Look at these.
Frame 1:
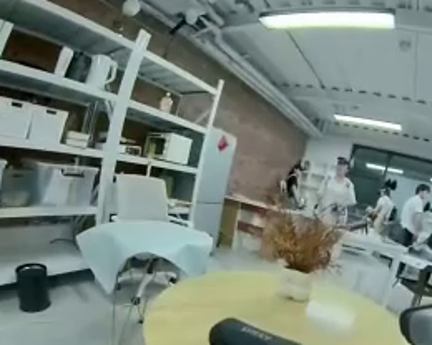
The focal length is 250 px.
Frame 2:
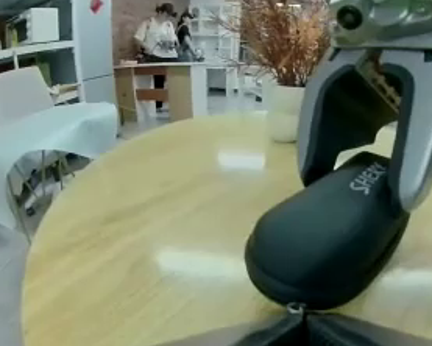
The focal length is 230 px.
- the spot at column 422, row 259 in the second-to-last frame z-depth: 1.61 m
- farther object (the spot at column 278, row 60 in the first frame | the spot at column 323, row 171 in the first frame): The spot at column 323, row 171 in the first frame
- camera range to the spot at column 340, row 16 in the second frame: 0.12 m
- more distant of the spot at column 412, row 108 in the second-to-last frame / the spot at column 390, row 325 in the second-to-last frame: The spot at column 412, row 108 in the second-to-last frame
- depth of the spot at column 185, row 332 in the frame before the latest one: 0.41 m
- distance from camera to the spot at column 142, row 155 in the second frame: 0.31 m
